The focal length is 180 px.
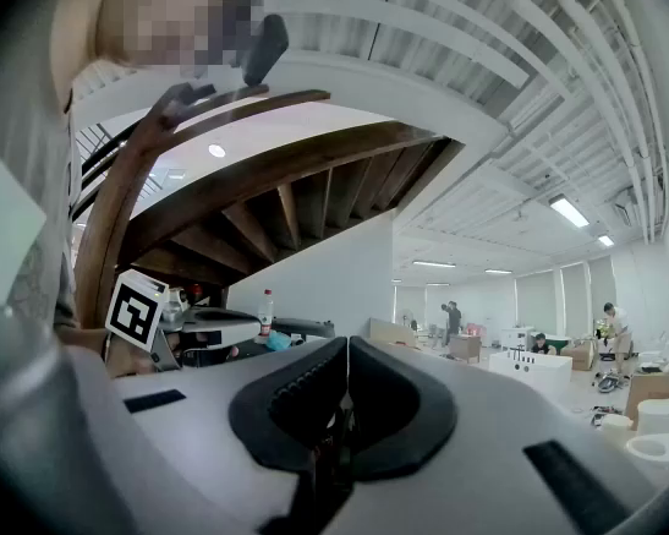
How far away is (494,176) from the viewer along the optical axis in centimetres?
125.5

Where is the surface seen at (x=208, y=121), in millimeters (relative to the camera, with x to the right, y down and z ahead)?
(-661, -715, 687)

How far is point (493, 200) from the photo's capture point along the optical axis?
1.77 metres

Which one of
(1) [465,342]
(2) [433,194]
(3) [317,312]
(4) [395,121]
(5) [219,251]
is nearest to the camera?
(4) [395,121]

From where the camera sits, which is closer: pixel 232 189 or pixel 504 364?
pixel 232 189

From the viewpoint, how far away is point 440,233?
2.95 meters

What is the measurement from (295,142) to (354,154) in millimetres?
290

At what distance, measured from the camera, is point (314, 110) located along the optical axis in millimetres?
814

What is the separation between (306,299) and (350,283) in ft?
1.64

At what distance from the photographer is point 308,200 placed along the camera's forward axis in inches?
47.04

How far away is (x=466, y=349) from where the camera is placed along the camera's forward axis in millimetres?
4082

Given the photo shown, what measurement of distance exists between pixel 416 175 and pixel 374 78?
1.13 metres

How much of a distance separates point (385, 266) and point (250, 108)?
1.93 meters

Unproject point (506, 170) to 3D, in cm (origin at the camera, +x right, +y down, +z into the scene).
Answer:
(174.9, -96.0, 127.5)

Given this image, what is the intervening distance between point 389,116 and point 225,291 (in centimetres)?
209.1

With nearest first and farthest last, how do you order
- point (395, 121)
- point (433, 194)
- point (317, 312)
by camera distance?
point (395, 121) → point (433, 194) → point (317, 312)

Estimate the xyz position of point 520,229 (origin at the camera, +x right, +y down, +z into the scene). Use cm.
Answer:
(329.0, -60.9, 233.0)

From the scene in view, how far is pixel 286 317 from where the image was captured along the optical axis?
185.3 cm

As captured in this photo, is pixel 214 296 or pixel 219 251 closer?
pixel 219 251

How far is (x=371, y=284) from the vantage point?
2067 millimetres

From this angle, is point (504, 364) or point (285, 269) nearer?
point (285, 269)

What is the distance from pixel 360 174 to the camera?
109.5 centimetres

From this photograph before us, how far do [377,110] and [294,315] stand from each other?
72.73 inches
